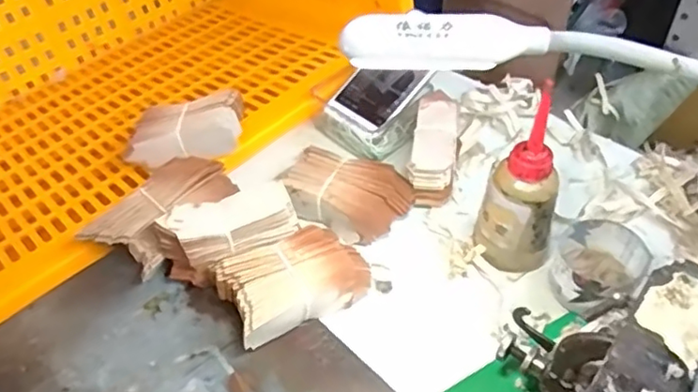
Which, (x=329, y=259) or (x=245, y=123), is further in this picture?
(x=245, y=123)

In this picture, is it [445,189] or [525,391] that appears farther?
[445,189]

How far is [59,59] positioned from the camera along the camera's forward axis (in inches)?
32.22

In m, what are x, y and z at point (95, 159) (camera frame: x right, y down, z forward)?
(-0.273, -0.039, 0.655)

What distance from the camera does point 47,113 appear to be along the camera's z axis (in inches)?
29.97

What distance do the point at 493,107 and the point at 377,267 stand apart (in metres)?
0.242

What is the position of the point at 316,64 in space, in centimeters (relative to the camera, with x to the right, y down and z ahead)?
(-3.9, -15.9, 73.6)

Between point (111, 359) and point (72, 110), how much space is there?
1.248 feet

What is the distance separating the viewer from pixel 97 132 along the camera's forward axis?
0.706m

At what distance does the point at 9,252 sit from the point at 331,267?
1.006 ft

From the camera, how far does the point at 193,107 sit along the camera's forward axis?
2.011 feet

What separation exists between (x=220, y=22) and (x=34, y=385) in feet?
1.796

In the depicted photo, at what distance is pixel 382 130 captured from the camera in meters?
0.616

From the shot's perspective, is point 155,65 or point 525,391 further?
point 155,65

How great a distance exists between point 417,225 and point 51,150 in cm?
42.7

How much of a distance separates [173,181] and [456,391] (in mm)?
299

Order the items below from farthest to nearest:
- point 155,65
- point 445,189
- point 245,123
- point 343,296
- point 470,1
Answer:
1. point 470,1
2. point 155,65
3. point 245,123
4. point 445,189
5. point 343,296

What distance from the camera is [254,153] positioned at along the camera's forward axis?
652 mm

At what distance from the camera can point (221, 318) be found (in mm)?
522

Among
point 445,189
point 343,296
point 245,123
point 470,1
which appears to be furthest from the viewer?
point 470,1

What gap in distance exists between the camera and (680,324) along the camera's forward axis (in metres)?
0.349

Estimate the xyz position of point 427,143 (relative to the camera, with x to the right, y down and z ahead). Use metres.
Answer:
(0.073, -0.050, 0.571)

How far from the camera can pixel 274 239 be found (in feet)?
1.738
